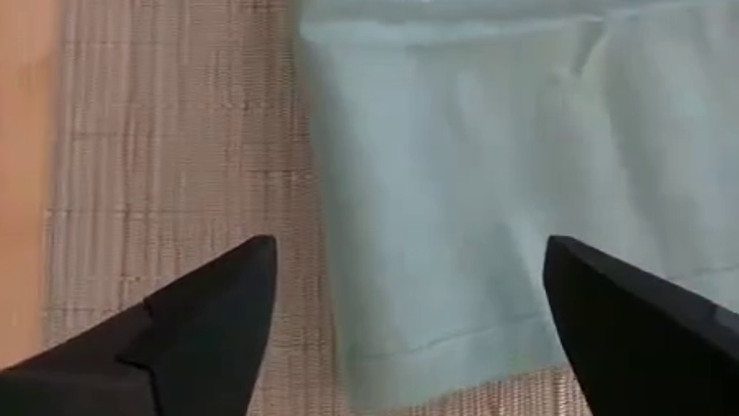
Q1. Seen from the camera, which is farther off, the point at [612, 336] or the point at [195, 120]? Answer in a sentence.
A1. Between the point at [612, 336] and the point at [195, 120], the object deeper in the scene is the point at [195, 120].

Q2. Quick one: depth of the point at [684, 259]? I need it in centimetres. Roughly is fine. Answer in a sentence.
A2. The camera is separated from the point at [684, 259] by 18 cm.

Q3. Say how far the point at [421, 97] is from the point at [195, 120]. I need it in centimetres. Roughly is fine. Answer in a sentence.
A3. distance from the point at [421, 97] to the point at [195, 120] is roughly 7 cm

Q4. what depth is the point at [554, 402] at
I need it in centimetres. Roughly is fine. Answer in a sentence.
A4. From the viewpoint of this photo, the point at [554, 402] is 17 cm away.

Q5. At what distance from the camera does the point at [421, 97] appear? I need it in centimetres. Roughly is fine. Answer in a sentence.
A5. The point at [421, 97] appears at a camera distance of 18 cm.

